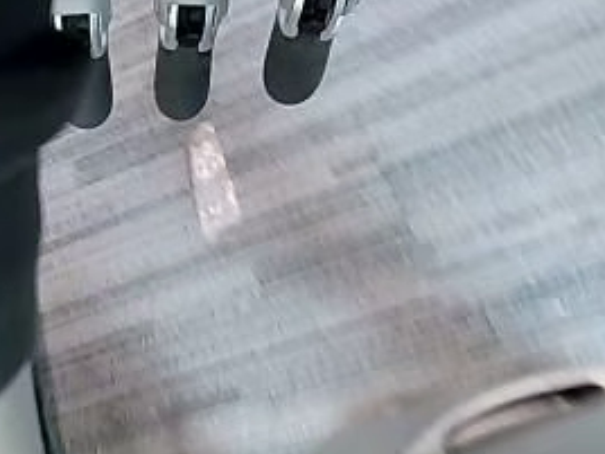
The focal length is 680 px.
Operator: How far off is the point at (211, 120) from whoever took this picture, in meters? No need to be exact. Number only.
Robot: 0.62
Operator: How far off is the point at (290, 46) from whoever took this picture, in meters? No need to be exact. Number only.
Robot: 0.16
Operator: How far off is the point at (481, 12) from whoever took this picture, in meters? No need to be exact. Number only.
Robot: 0.59
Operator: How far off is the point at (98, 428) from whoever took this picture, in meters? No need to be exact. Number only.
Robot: 0.59
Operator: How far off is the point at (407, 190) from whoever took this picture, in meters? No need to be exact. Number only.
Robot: 0.58
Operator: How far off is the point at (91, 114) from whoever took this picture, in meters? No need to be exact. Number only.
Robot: 0.15
